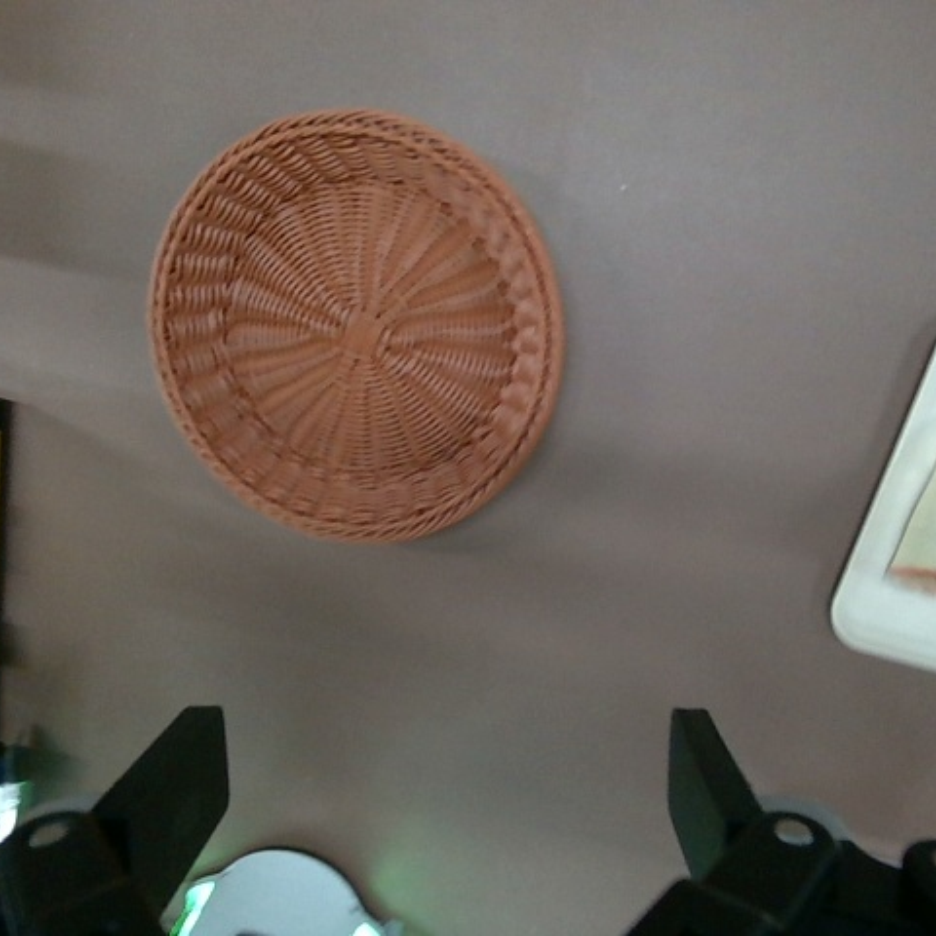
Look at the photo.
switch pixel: Not in view
the basket near [353, 322] approach depth from the fingertips (centimeters): 41.4
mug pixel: Not in the image
